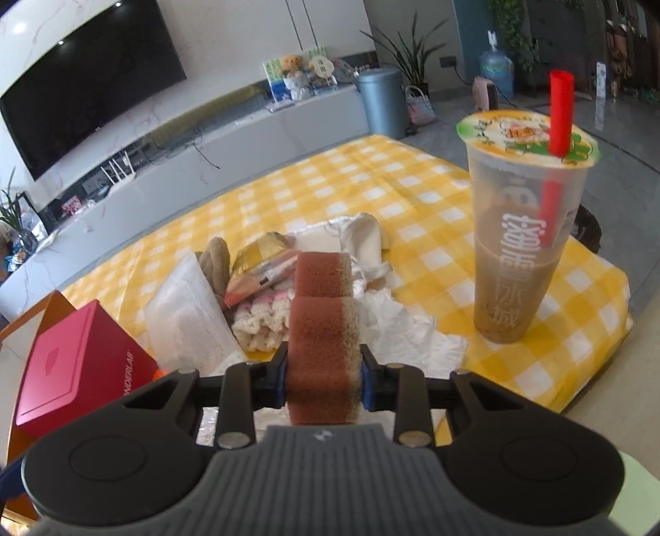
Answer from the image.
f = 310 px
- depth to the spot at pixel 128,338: 0.25 metres.
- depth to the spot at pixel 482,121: 0.14 metres.
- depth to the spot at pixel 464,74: 1.69 metres.
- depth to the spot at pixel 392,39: 1.45 metres.
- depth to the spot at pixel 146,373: 0.25 metres.
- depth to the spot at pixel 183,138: 1.47 metres.
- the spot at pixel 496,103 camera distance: 1.47 metres.
